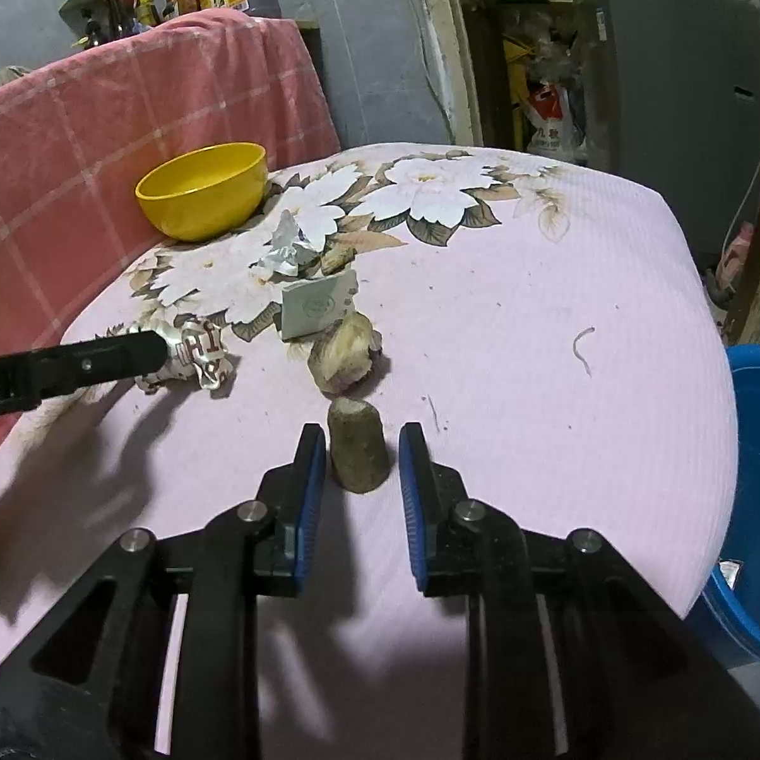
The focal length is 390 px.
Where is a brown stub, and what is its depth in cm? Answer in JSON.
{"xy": [359, 454], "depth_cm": 10.9}
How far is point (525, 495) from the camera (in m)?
0.10
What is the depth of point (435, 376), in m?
0.14
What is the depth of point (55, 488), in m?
0.15
